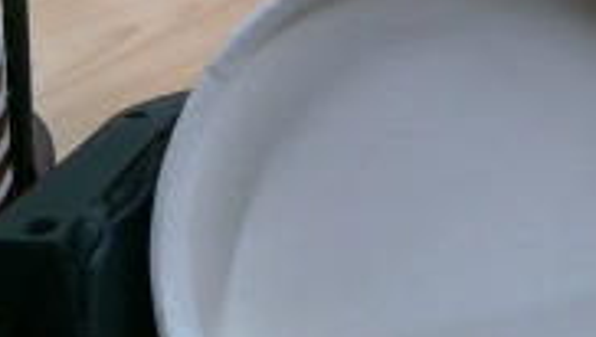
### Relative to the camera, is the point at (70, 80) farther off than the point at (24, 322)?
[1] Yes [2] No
1

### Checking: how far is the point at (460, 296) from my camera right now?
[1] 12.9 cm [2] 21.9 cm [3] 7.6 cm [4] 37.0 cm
3

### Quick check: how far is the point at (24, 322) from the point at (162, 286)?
1.3 cm

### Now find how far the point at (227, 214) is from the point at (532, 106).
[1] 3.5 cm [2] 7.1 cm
1

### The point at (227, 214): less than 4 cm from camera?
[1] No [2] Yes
1

